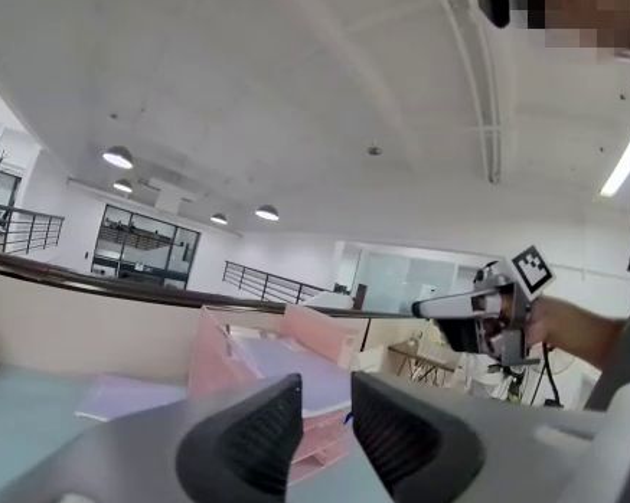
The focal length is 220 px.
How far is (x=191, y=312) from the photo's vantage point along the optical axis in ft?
1.948

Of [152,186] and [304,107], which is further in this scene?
[152,186]

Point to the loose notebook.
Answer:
[129, 397]

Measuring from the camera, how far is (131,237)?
5165 millimetres

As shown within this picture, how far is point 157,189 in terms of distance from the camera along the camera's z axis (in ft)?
17.340

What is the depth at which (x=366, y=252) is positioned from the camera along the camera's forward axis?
18.956 feet

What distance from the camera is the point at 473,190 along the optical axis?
10.725 ft

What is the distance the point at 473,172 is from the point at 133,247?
27.538 feet

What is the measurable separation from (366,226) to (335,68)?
2.860m

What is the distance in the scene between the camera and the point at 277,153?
13.984 ft

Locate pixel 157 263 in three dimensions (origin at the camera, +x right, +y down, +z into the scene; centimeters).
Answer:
(-471.8, 28.4, 567.0)

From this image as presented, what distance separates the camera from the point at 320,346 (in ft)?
1.563

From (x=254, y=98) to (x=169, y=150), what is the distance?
2.848 meters

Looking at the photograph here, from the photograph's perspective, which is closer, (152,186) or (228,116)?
(228,116)

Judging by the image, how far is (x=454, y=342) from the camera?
265 mm

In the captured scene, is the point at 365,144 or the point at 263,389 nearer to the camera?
the point at 263,389

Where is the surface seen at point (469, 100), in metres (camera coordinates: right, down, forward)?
(1.859, -1.886, 2.022)

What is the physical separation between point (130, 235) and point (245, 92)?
5.197m
